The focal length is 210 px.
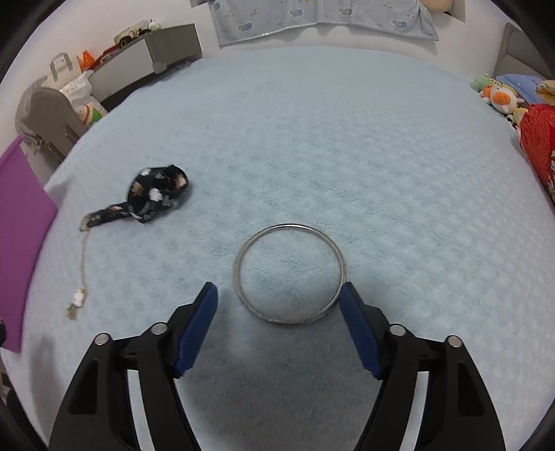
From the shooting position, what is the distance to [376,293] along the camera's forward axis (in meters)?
0.119

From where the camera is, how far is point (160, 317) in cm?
12.3

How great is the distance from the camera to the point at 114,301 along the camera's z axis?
5.17 inches

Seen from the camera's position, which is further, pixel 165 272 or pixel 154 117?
pixel 154 117

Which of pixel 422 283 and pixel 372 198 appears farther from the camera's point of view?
pixel 372 198

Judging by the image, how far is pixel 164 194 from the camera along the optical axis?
157 mm

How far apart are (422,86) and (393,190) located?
455mm

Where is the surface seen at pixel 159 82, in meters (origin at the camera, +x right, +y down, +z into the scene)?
(-0.522, -0.677, 0.642)

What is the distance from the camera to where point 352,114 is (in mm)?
241

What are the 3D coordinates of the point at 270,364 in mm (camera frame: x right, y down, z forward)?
(-5, 71, 104)

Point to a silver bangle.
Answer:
(289, 273)

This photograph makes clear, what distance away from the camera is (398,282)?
0.121 metres

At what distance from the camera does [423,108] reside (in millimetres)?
261

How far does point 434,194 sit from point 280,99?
257 millimetres

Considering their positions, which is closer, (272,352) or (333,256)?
(272,352)

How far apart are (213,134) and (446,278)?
28.9cm

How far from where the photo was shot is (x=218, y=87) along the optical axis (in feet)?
1.219

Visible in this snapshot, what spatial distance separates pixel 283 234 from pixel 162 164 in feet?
0.606
